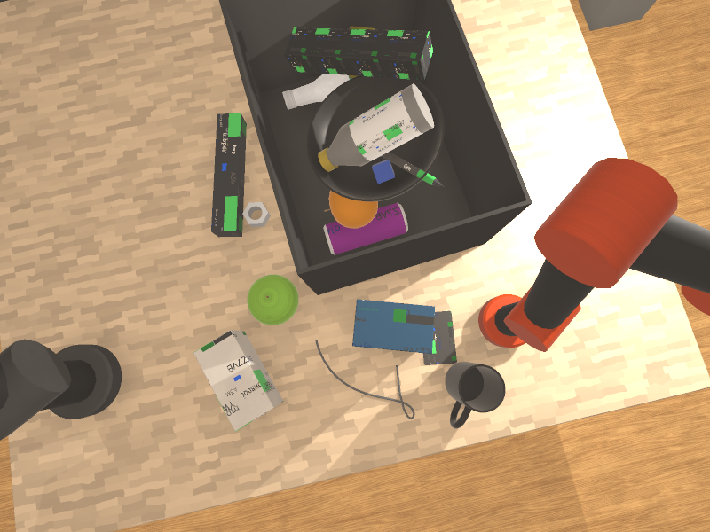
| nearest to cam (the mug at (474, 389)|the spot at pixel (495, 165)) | the spot at pixel (495, 165) |
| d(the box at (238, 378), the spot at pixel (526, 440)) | 0.978 m |
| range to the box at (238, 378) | 0.646 m |
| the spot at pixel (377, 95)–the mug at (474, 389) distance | 0.481 m |
